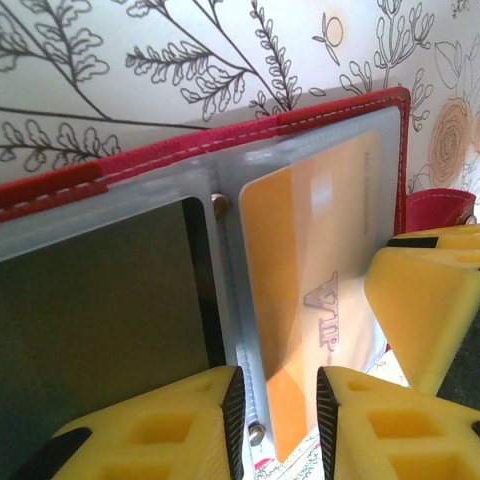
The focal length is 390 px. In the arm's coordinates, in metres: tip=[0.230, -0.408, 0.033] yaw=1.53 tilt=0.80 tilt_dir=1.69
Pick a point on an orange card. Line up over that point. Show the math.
Orange card: pixel (310, 290)
Going straight down, the gripper lands at: (267, 374)
Offset right in the image: about 0.015 m
Offset up in the image: about 0.018 m
Image right, in the arm's axes = (cos(yaw), sin(yaw)) = (cos(1.53), sin(1.53)) = (0.041, 0.999)
Image up, in the arm's axes = (-sin(yaw), cos(yaw)) = (-0.999, 0.041)
Move = offset right * image right + offset up * image up = 0.015 * (0.041, 0.999) + 0.018 * (-0.999, 0.041) = (-0.017, 0.016) m
New position = tip + move = (0.230, -0.408) + (-0.017, 0.016) = (0.213, -0.392) m
Length of the move = sqrt((-0.017)^2 + 0.016^2) = 0.023 m
Already lined up (within 0.02 m)? 0.023 >= 0.02, so no
